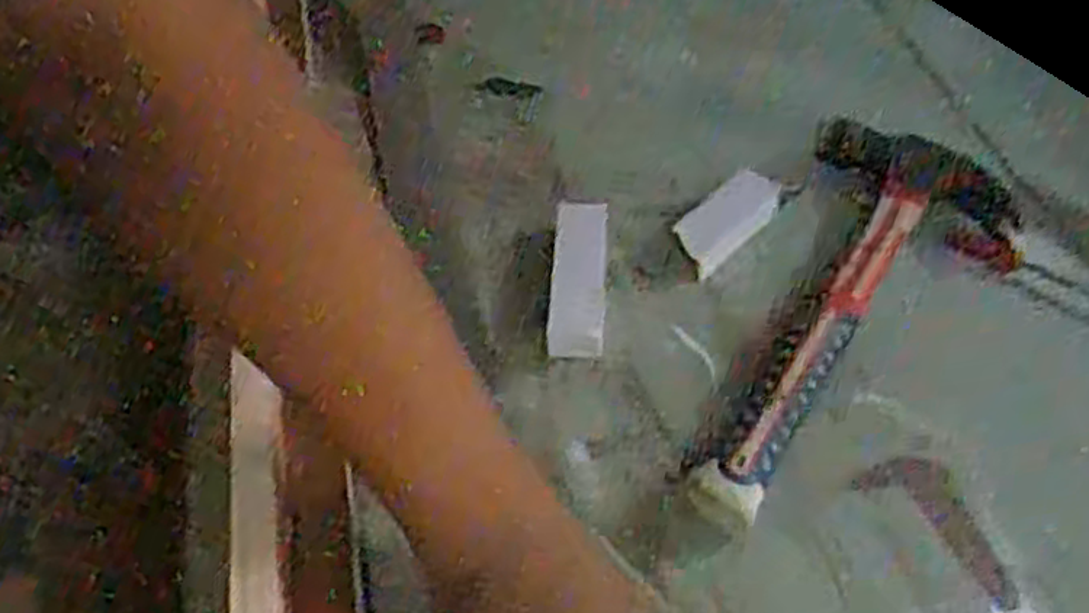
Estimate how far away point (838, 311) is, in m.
0.485
